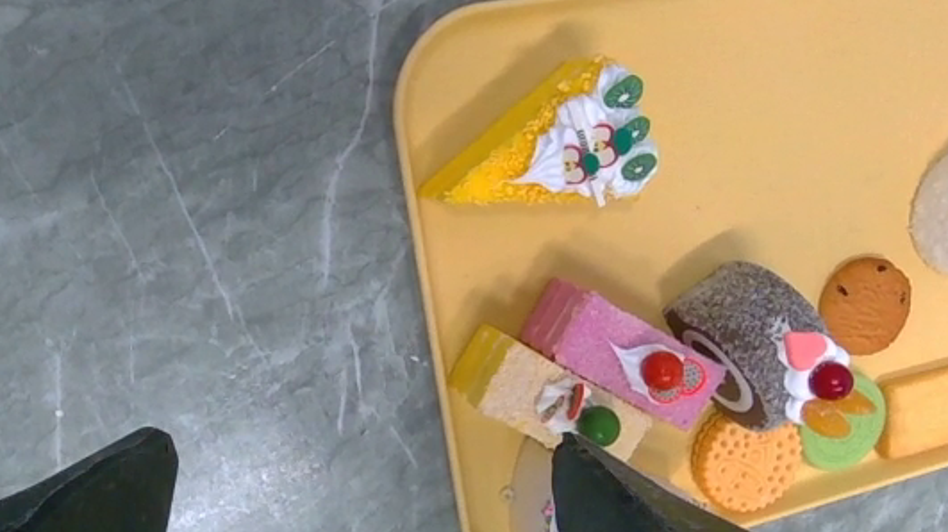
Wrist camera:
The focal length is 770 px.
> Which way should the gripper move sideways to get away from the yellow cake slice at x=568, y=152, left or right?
Left
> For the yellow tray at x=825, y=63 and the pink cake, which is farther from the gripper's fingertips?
The yellow tray
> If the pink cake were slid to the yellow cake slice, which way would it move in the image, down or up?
Up
